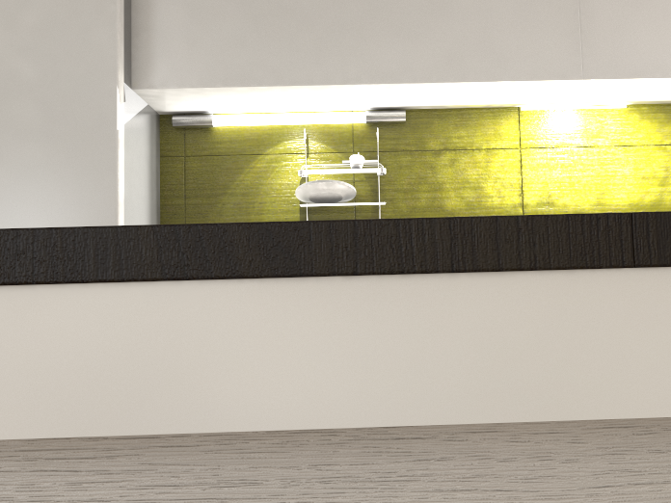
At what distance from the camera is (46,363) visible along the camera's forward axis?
0.82 metres

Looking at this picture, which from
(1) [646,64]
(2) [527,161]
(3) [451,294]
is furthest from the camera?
(2) [527,161]

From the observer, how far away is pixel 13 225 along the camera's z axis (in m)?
2.19

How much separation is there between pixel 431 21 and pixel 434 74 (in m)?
0.15

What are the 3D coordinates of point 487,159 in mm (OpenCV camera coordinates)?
(474, -287, 2635)

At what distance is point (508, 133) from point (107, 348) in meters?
2.02

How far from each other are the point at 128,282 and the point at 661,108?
2236mm

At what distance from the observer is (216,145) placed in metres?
2.66

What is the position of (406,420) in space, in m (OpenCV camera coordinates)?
(0.07, 0.16, 0.81)

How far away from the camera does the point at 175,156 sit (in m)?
2.66

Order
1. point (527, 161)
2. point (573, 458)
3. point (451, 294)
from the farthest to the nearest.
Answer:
point (527, 161)
point (573, 458)
point (451, 294)

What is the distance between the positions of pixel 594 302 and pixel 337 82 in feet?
5.30

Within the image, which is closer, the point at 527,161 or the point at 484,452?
the point at 484,452

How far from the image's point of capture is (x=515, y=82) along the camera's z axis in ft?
7.62

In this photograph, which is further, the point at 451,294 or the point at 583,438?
the point at 583,438

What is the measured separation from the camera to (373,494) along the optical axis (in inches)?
39.6

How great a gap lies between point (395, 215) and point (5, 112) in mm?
1137

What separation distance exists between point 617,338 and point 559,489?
28cm

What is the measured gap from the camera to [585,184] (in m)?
2.62

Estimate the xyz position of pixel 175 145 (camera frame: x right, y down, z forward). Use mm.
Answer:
(-492, -327, 2662)

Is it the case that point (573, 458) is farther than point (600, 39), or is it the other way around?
point (600, 39)

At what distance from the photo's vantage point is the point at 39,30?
87.1 inches

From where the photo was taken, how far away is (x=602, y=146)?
2.63 m
